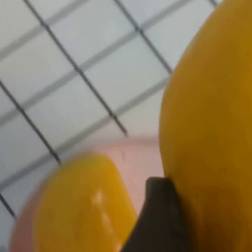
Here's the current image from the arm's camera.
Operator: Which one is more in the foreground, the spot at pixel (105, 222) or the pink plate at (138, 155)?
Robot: spot at pixel (105, 222)
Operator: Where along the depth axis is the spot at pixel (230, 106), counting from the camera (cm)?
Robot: 8.4
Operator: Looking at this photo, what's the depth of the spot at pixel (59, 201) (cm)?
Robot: 22.7
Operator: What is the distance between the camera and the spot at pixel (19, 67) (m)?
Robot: 0.281
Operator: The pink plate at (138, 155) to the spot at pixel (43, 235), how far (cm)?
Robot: 7.8
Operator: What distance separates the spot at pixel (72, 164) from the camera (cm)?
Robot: 24.6
